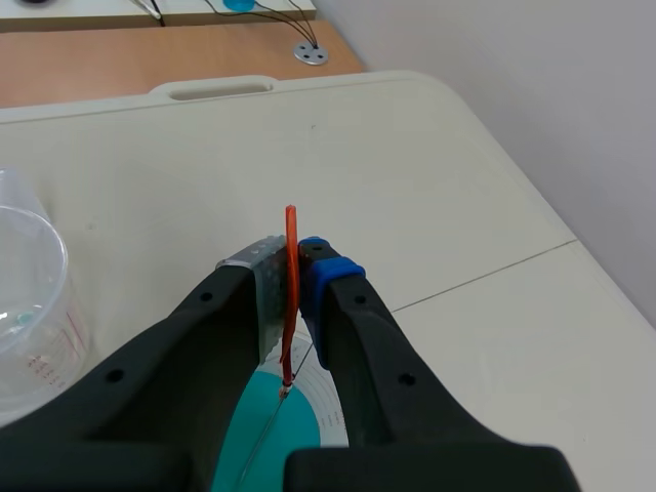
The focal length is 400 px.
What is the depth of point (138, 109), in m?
0.359
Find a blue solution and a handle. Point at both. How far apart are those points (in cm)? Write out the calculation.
Blue solution: at (294, 427), depth ≈ 23.5 cm
Handle: at (251, 84), depth ≈ 42.3 cm
Offset in the image plane ≈ 28.4 cm
Depth offset = 42.3 - 23.5 = 18.8 cm
Distance = √(offset in the image plane² + depth offset²) = √(28.4² + 18.8²) = 34.1 cm
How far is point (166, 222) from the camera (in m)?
0.311
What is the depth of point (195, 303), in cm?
8.6
